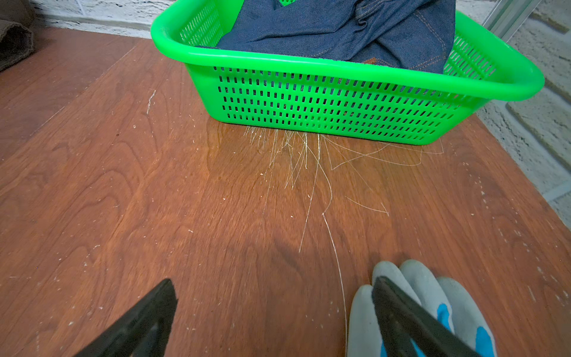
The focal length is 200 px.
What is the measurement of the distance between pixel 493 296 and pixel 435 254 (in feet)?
0.15

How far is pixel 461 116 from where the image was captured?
0.21 m

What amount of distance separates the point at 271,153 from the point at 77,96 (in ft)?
0.93

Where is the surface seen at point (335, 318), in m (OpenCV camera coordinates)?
(0.040, 0.094, 0.142)

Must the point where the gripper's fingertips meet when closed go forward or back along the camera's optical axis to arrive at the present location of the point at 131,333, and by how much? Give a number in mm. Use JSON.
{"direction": "back", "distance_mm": 28}

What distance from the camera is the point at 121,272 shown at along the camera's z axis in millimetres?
153

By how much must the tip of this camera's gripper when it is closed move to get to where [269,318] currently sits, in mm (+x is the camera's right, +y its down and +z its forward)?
(-7, 42, 45)

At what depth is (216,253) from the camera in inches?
6.47

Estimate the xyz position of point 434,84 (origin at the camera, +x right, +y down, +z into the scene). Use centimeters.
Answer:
(13.2, -7.3, 16.9)

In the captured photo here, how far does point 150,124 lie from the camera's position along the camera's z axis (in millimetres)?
249

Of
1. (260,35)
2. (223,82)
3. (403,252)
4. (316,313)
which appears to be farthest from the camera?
(260,35)

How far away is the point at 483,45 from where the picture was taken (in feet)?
0.76

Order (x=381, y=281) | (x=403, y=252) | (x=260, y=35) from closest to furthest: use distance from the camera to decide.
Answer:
(x=381, y=281)
(x=403, y=252)
(x=260, y=35)

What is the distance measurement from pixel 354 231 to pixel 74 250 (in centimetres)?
23.4

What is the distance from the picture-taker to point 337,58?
0.895 ft

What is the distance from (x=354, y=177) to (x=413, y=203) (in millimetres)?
62

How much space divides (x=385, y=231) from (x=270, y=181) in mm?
117

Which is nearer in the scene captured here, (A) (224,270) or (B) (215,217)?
(A) (224,270)

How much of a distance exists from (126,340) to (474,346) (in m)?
0.18

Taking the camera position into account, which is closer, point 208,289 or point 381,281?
point 381,281

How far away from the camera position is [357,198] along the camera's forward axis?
0.660 ft

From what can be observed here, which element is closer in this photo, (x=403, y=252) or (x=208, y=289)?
(x=208, y=289)

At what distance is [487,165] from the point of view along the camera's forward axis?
240 mm

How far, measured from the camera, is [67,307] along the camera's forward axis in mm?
139

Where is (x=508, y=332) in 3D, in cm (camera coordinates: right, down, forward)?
(16.5, 10.4, 14.4)

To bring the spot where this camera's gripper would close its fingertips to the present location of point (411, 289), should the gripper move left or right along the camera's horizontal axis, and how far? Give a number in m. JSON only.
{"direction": "right", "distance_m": 0.088}

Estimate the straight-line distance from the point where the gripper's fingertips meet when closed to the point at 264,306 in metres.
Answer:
0.06
